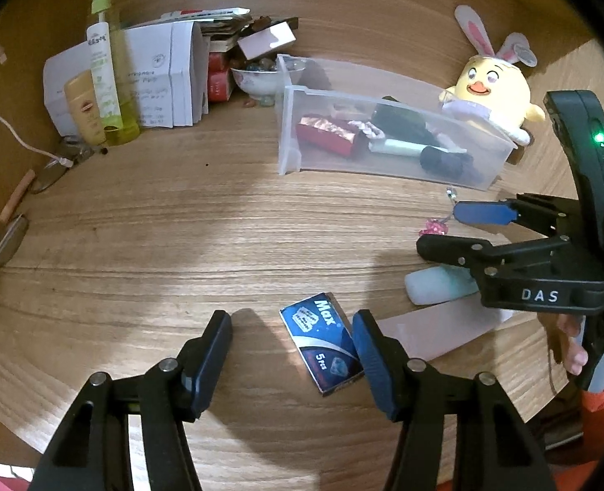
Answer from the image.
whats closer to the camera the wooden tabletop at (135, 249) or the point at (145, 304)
the point at (145, 304)
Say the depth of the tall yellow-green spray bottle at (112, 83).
17.3 centimetres
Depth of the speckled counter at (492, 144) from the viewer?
can't see any speckled counter
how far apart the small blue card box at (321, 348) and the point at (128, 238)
14.8 centimetres
